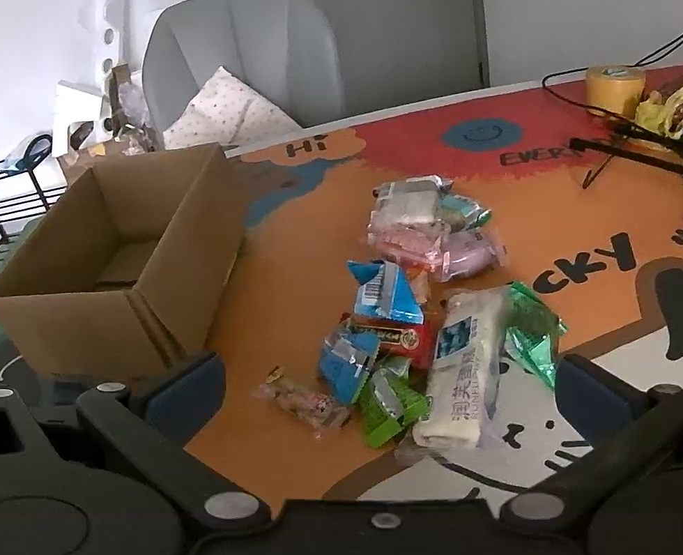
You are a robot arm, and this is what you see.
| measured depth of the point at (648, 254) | 37.6 cm |
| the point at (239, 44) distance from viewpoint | 115.4 cm |
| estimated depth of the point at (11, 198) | 213.7 cm |
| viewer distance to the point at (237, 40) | 115.1 cm |
